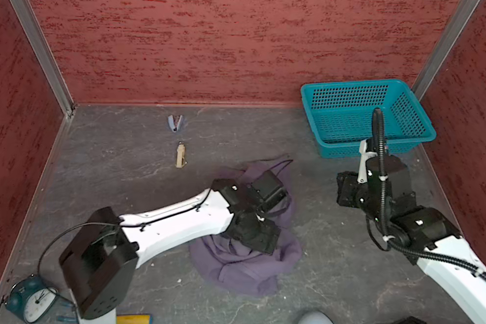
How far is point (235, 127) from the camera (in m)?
1.19
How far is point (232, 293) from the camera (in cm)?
84.8
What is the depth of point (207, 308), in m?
0.83
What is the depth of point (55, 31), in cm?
104.4
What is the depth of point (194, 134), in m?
1.16
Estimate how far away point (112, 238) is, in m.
0.50
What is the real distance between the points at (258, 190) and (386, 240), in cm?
22.8
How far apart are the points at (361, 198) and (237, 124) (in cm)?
58.9
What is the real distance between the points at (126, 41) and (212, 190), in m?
0.66
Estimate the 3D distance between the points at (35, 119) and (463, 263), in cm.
109.6
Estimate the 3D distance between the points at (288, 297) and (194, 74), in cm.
71.3
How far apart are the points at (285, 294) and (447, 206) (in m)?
0.59
